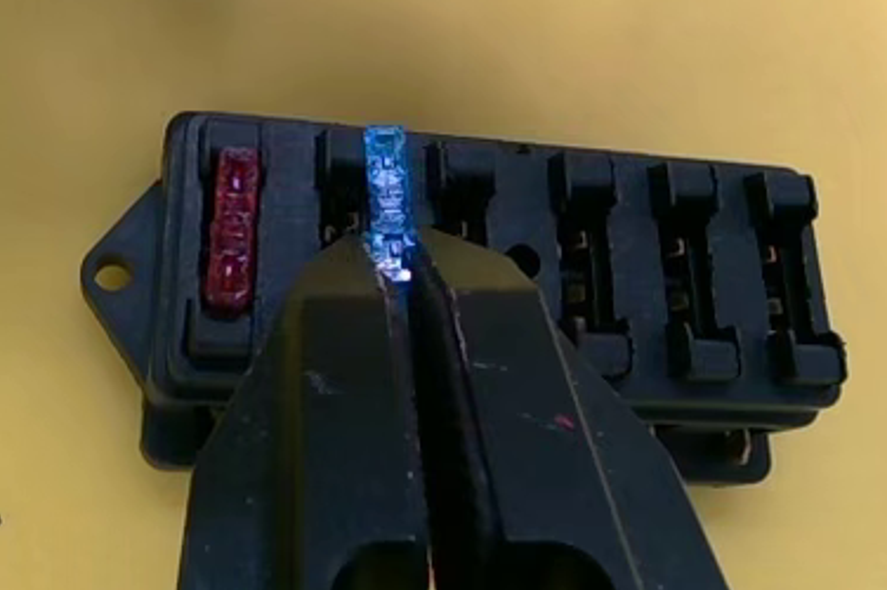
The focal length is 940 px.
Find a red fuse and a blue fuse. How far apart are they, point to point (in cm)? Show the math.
Red fuse: pixel (239, 173), depth: about 11.5 cm
Blue fuse: pixel (390, 232), depth: about 10.2 cm
Difference in the image plane: about 1.9 cm
Depth difference = 11.5 - 10.2 = 1.3 cm
Total distance = sqrt(difference in the image plane^2 + depth difference^2) = sqrt(1.9^2 + 1.3^2) = 2.3 cm
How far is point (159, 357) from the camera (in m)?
0.11
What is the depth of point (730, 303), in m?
0.12
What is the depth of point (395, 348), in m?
0.07
